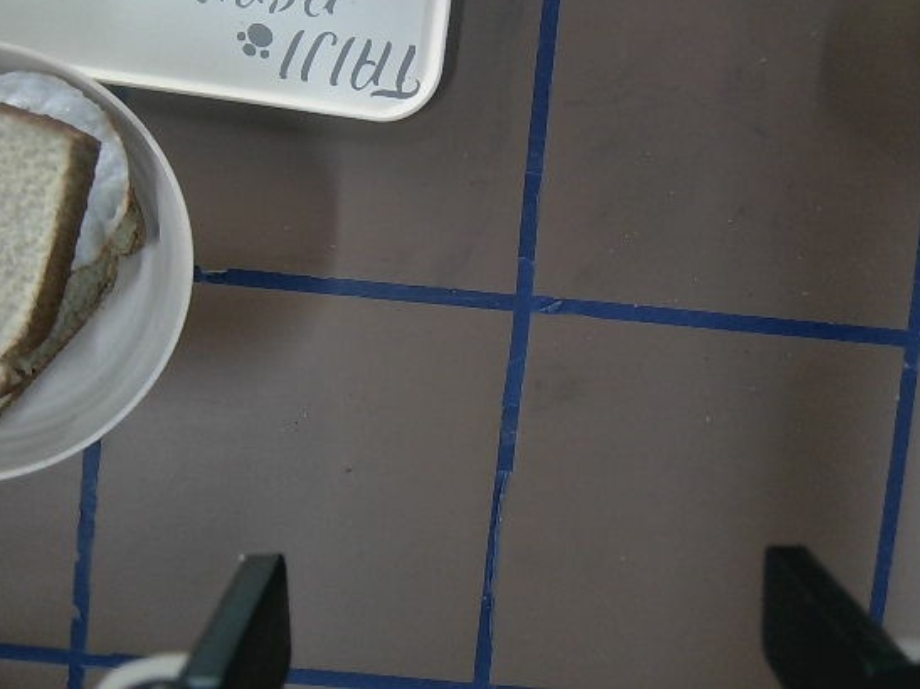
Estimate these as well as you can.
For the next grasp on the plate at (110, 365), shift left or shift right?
I'd say left.

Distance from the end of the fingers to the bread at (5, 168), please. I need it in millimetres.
Around 293 mm, I'd say.

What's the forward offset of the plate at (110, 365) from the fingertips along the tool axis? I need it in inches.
9.8 in in the pointing direction.

